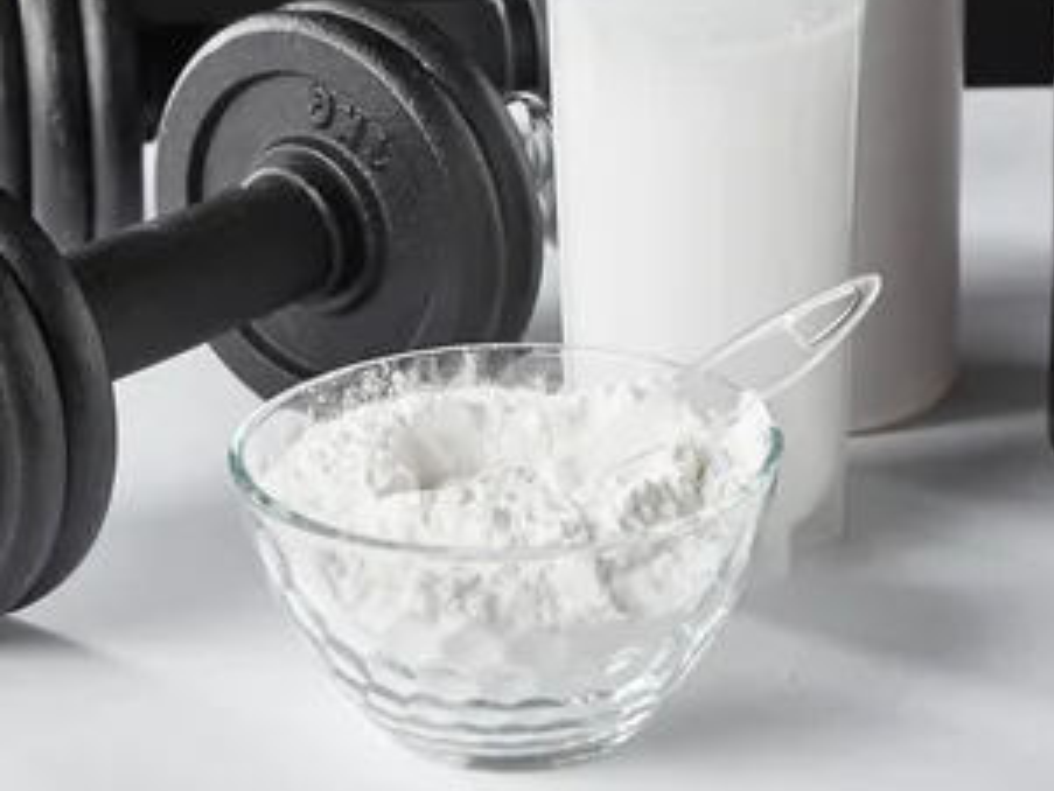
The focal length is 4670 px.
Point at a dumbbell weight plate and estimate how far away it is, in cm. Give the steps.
Location: (379, 166)
Edges: (236, 22), (449, 344)
Size in the image = sqrt((449 - 236)^2 + (344 - 22)^2) = 386 px
Physical size: about 10.3 cm
Distance from the camera = focal length * physical size / size in the image = 4670 * 10.3 / 386 = 124.6 cm
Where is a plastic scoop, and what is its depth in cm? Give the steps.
Location: (751, 362)
Edges: (590, 460), (877, 288)
Size in the image = sqrt((877 - 590)^2 + (460 - 288)^2) = 335 px
Physical size: about 8.3 cm
Distance from the camera = focal length * physical size / size in the image = 4670 * 8.3 / 335 = 115.7 cm
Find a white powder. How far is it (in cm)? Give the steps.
Location: (505, 509)
Edges: (267, 554), (751, 484)
Size in the image = sqrt((751 - 267)^2 + (554 - 484)^2) = 489 px
Physical size: about 11.2 cm
Distance from the camera = focal length * physical size / size in the image = 4670 * 11.2 / 489 = 107.0 cm
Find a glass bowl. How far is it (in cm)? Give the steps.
Location: (502, 607)
Edges: (250, 516), (719, 628)
Size in the image = sqrt((719 - 250)^2 + (628 - 516)^2) = 482 px
Physical size: about 10.9 cm
Distance from the camera = focal length * physical size / size in the image = 4670 * 10.9 / 482 = 105.6 cm
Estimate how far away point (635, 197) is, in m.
1.169
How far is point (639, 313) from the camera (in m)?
1.179
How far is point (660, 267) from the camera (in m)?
1.172
